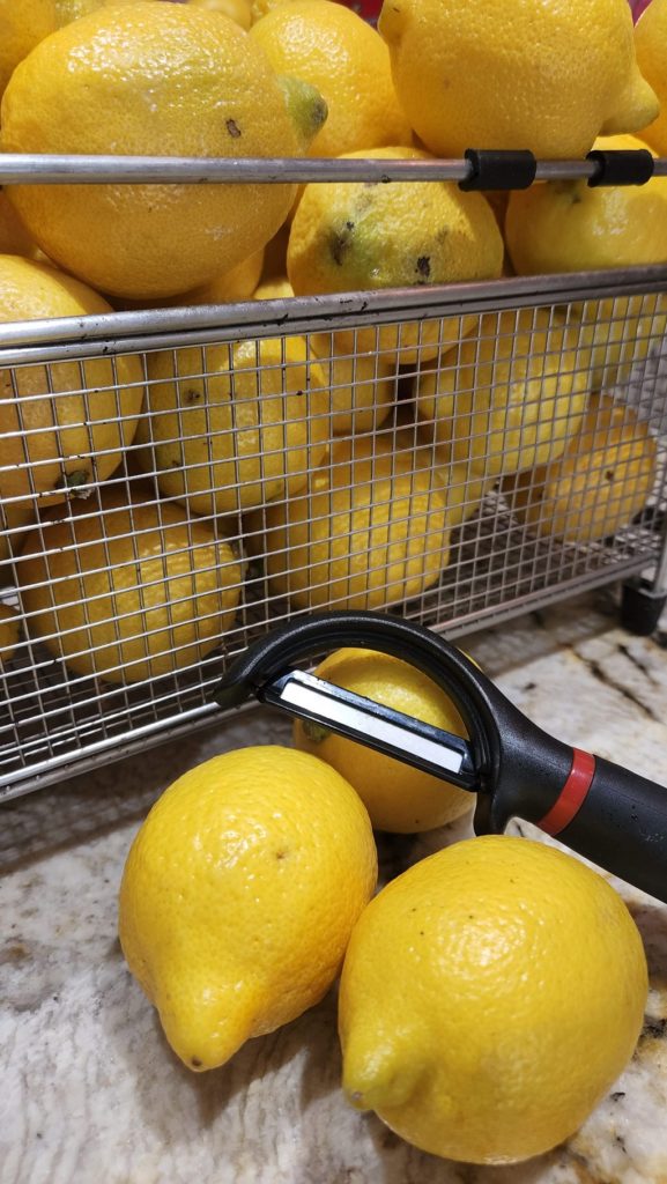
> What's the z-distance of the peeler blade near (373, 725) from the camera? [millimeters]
Roughly 277 millimeters
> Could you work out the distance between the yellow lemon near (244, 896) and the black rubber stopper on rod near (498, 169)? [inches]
Roughly 8.3 inches
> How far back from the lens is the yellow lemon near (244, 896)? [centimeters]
Roughly 24.1 centimeters
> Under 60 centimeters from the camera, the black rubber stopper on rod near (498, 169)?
Yes
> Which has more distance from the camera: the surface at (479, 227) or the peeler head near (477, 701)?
The surface at (479, 227)
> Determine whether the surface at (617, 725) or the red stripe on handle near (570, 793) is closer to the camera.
The red stripe on handle near (570, 793)
